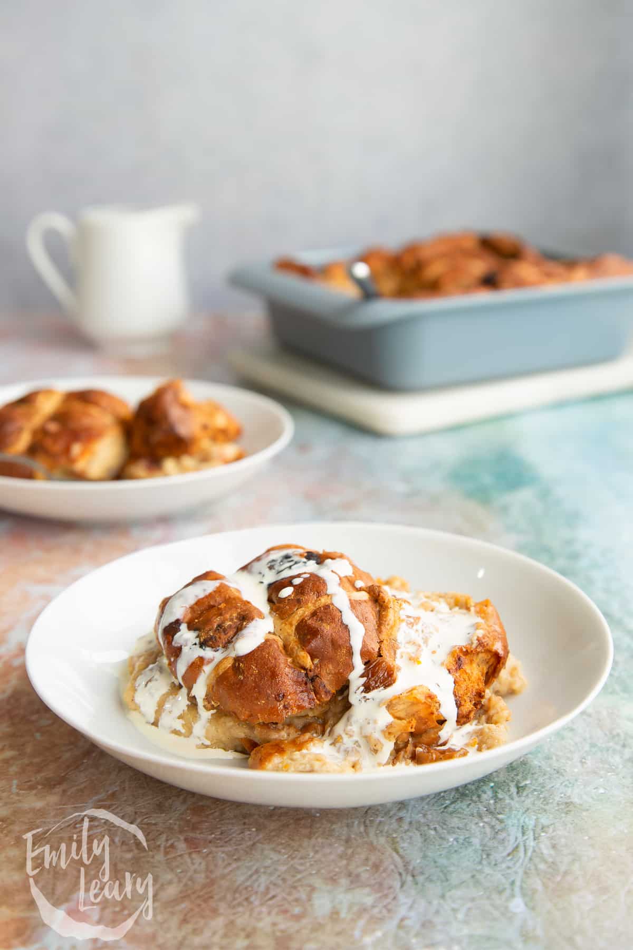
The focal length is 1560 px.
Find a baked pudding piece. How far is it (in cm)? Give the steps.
Location: (323, 668)
Edge pixels: (132, 656), (522, 679)
Apparent size = sqrt((522 - 132)^2 + (679 - 656)^2) = 391 px
Real size ≈ 12.9 cm
Distance from the camera = focal length * real size / apparent size = 1560 * 12.9 / 391 = 51.5 cm
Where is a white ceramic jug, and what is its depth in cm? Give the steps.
Location: (120, 273)
Edge pixels: (42, 214), (182, 320)
Apparent size = sqrt((182 - 42)^2 + (320 - 214)^2) = 176 px
Real size ≈ 12.7 cm
Distance from the camera = focal length * real size / apparent size = 1560 * 12.7 / 176 = 112.6 cm
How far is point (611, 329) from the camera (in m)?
0.996
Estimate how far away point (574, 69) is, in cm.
151.0
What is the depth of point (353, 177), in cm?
145.4
